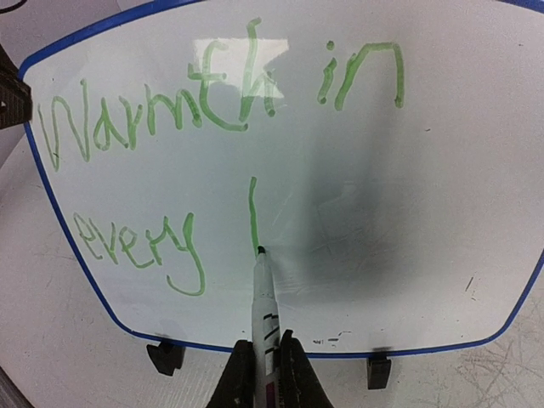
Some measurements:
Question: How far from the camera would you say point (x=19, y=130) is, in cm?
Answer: It's 46.5 centimetres away.

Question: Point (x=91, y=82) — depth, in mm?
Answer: Somewhere near 111 millimetres.

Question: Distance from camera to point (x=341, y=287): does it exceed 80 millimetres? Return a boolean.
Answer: true

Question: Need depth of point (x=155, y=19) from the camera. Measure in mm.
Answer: About 95 millimetres from the camera.

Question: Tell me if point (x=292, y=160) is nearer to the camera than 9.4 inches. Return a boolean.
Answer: true

